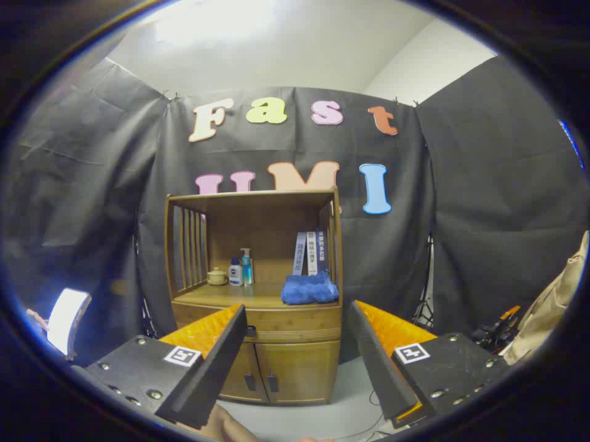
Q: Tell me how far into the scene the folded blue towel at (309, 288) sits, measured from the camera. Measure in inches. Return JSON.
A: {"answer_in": 22.4}
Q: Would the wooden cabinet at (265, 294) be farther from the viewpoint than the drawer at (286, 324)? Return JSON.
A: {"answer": true}
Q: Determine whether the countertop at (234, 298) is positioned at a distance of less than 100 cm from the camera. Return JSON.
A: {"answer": true}
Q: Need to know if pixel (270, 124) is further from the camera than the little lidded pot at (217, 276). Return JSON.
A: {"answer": true}
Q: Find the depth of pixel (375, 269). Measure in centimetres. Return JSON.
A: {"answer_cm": 95.5}
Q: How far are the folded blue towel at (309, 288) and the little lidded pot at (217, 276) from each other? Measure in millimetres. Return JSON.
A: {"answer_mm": 439}
